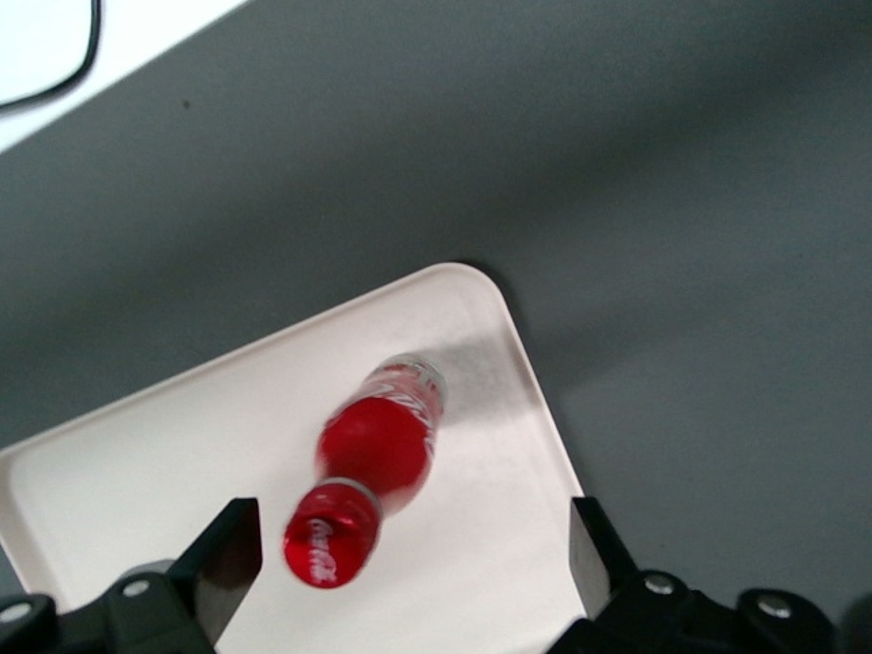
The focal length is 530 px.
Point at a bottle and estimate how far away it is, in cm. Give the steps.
Position in the image: (374, 453)
Opposite edges: (319, 437), (407, 502)
Span in the image = √((407 - 319)² + (502 - 437)²) = 109 px
Actual span ≈ 4.5 cm
Distance = focal length × actual span / span in the image = 530 × 4.5 / 109 = 21.9 cm
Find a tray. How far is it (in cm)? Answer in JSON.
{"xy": [111, 493], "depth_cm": 35.2}
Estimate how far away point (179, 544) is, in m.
0.353
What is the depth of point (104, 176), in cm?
32.6
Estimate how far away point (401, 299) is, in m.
0.326
